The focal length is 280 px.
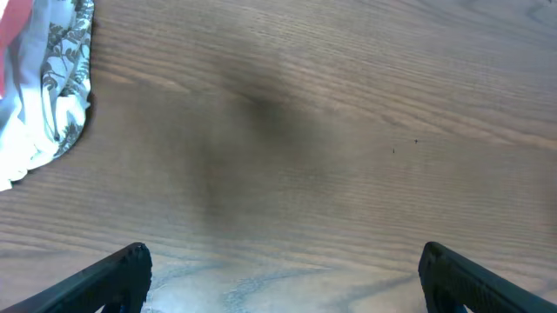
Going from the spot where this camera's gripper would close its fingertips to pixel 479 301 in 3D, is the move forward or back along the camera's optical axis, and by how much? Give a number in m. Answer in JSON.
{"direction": "back", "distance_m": 0.028}

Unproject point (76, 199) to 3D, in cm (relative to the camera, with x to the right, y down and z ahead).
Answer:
(-19.8, 4.1, 27.1)

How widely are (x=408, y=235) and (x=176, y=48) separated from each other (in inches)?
13.90

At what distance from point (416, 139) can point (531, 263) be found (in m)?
0.207

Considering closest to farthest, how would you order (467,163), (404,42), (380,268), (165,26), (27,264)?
(27,264), (380,268), (165,26), (467,163), (404,42)

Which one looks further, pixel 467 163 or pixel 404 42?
pixel 404 42

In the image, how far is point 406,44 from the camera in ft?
1.352

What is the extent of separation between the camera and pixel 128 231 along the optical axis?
27.2 centimetres

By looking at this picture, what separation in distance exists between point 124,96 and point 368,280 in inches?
13.13

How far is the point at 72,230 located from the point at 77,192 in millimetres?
36

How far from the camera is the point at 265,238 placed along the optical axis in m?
0.296

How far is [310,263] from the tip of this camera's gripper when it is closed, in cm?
21.9

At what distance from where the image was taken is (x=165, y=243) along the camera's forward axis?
27.6 centimetres

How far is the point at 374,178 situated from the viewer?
1.116ft

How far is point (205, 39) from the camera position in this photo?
349 millimetres

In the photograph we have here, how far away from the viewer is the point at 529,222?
14.40 inches

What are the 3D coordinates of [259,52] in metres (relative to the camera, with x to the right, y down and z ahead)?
(-0.026, -0.133, 0.359)

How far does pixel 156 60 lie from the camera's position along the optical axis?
328 millimetres

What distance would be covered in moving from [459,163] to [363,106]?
0.148m

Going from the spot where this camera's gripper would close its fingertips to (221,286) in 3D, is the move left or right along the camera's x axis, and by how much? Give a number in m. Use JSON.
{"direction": "left", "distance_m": 0.057}

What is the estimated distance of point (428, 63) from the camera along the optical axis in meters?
0.410

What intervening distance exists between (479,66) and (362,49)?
19.5 centimetres

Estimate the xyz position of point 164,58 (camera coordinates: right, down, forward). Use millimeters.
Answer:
(-137, -116, 331)

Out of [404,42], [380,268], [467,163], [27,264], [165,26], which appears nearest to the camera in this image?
[27,264]

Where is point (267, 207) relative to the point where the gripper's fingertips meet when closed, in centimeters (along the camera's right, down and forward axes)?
(-1.3, 2.0, 21.0)

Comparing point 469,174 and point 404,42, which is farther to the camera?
point 404,42

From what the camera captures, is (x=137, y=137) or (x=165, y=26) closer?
(x=137, y=137)
